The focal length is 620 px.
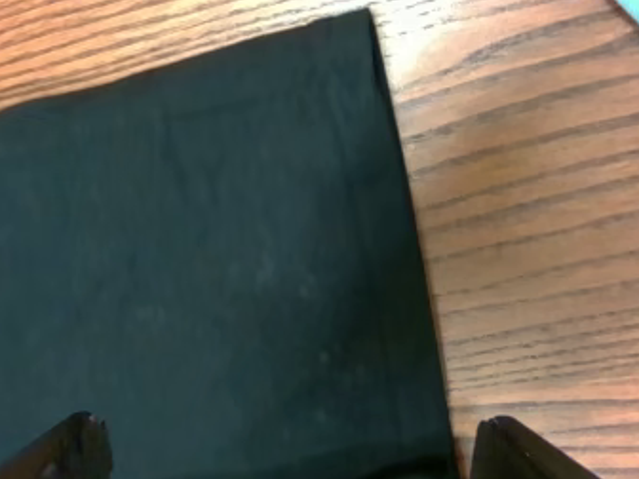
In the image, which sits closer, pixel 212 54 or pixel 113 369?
pixel 212 54

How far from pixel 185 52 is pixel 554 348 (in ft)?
0.518

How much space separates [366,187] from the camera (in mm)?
203

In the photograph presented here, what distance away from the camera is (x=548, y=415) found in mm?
215

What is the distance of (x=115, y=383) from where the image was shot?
236 millimetres

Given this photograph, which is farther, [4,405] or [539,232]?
[4,405]

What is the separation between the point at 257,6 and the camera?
197 millimetres

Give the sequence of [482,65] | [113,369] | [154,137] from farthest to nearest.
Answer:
[113,369] > [154,137] > [482,65]

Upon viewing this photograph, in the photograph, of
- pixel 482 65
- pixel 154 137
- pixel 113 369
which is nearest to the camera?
pixel 482 65

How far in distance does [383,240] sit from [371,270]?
0.011 metres

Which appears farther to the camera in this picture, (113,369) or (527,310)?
(113,369)

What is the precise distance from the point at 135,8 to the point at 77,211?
76mm

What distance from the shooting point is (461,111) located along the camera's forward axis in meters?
0.195

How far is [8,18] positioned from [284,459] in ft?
0.619

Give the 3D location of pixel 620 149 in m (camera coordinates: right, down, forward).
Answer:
(0.091, -0.027, 0.190)

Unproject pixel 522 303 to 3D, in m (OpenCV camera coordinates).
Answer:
(0.066, 0.021, 0.207)

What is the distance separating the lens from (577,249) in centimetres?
20.0

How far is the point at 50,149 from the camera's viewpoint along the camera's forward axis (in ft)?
0.723

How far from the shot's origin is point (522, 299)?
20.7cm

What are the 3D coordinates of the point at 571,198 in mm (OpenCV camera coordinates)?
(78, -13, 196)

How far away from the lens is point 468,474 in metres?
0.224

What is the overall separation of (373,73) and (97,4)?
0.098m

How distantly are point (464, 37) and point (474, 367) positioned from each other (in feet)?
0.359
